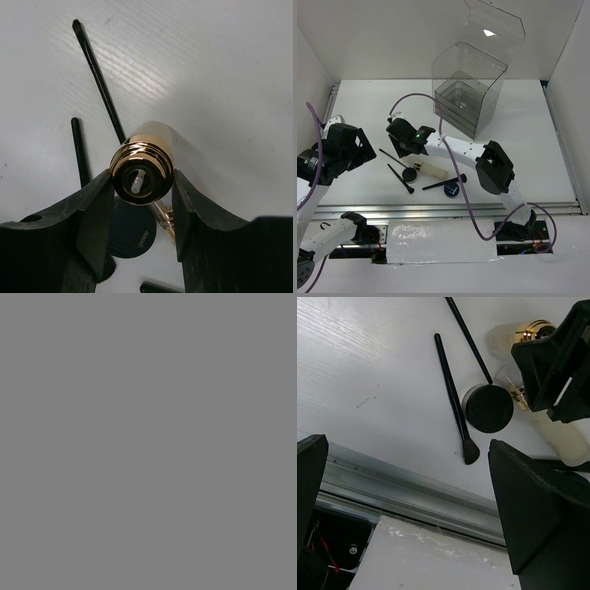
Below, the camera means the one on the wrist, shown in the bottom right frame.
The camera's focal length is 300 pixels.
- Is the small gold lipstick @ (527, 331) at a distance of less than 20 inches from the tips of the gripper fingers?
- Yes
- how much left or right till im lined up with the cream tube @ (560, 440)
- Right by 7.6 inches
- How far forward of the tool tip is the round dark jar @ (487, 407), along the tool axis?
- 6.4 inches
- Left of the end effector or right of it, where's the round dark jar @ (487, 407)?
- Right
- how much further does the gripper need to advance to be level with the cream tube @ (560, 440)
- 5.6 inches
